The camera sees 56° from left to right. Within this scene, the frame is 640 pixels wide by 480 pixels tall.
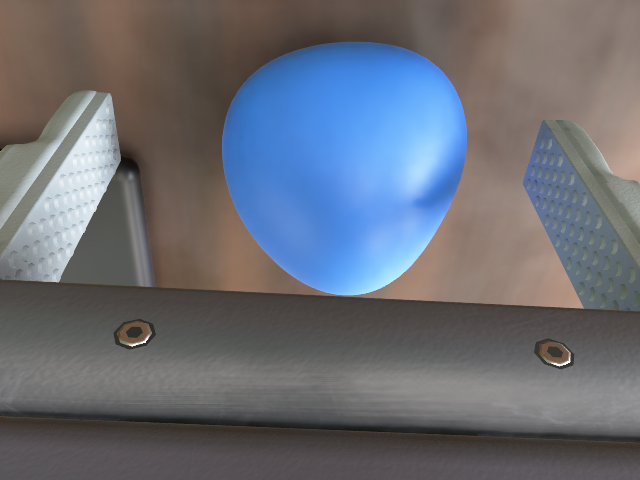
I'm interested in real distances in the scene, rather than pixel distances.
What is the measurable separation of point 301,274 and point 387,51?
0.059 meters

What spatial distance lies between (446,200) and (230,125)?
56 millimetres

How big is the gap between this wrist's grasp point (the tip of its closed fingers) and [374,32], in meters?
0.039

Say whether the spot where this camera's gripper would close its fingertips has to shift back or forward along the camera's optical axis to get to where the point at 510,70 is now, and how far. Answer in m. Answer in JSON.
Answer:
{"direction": "forward", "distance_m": 0.020}

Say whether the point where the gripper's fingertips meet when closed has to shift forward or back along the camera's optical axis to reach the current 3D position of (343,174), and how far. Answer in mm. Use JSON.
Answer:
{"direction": "back", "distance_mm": 29}

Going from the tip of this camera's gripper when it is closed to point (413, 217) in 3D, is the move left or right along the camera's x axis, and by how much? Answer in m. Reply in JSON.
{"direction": "right", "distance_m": 0.020}

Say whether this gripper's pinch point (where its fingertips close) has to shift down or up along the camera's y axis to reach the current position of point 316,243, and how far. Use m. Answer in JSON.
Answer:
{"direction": "down", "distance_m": 0.028}

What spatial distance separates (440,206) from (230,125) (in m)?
0.055

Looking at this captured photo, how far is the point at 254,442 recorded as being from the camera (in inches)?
2.39

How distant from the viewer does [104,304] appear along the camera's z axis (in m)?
0.075

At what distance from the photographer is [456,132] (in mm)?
145

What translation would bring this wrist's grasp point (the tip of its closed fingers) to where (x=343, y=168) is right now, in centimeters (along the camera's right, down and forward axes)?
(0.3, 1.1, -2.9)

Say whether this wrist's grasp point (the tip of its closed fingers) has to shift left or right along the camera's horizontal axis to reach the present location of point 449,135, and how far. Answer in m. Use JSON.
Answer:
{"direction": "right", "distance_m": 0.029}

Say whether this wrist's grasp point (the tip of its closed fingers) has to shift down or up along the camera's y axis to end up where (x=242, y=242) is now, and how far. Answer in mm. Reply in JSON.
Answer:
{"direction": "down", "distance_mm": 28}

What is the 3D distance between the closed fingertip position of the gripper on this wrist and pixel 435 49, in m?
0.047

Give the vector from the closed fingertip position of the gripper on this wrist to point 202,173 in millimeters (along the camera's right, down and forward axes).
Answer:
(-41, 4, 43)

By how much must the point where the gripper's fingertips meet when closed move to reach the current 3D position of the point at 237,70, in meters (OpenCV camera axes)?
(-0.027, -0.024, 0.021)

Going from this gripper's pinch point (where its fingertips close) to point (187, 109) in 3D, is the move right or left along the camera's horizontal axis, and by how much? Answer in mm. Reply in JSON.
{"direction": "left", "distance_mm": 43}

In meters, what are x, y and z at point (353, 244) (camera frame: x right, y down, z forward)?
(0.008, 0.001, 0.138)

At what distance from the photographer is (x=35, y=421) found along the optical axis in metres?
0.062
